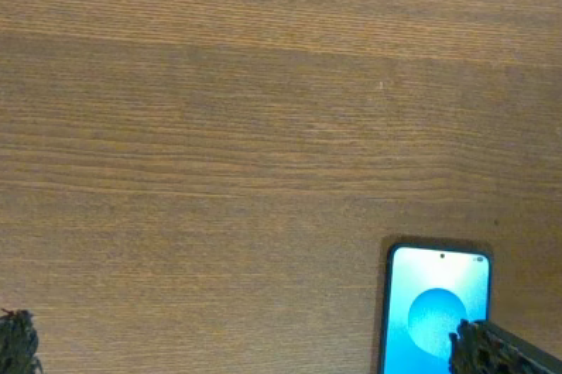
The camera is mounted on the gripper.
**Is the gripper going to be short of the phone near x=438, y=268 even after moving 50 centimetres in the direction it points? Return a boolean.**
False

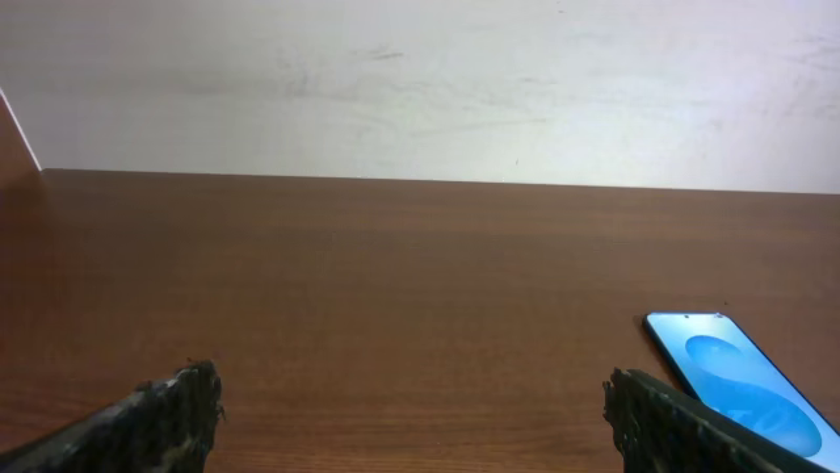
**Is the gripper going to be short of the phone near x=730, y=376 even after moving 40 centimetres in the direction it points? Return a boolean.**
False

